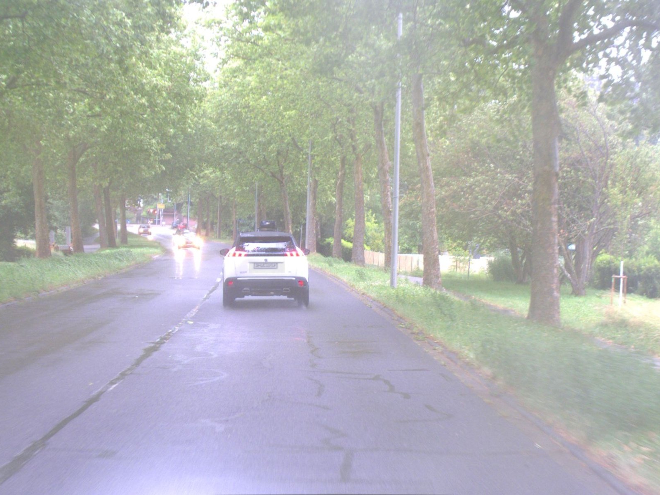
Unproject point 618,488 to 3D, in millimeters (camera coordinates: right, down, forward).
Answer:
(1789, 1485, 8793)

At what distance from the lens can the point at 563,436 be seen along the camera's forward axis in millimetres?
10946

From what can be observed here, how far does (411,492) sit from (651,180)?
57.2 metres

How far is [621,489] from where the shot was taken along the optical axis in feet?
28.5

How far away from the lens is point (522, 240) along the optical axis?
7014 cm

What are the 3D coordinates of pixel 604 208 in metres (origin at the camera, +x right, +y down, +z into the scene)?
(12.79, -1.80, 65.86)

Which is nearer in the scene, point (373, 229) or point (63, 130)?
point (63, 130)

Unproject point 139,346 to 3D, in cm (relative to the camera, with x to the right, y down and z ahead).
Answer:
(-260, 134, 1927)

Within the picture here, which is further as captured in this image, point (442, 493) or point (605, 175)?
point (605, 175)

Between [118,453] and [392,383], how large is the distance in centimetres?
544

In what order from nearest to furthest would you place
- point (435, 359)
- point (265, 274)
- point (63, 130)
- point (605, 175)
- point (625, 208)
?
point (435, 359) → point (265, 274) → point (63, 130) → point (625, 208) → point (605, 175)

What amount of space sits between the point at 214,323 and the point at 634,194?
1406 inches

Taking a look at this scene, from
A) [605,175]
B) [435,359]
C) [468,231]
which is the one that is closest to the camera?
[435,359]

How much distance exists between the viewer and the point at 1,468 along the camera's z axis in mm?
9225

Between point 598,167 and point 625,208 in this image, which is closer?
point 625,208

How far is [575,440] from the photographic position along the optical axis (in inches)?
416

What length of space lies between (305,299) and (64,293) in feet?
29.4

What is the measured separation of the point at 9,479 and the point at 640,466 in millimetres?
3933

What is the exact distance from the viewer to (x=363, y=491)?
8.57 meters

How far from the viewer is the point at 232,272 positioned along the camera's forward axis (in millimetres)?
28103

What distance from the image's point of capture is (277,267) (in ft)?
90.9

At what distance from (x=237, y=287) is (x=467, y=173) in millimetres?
45040

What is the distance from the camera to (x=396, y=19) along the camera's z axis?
29.1 metres
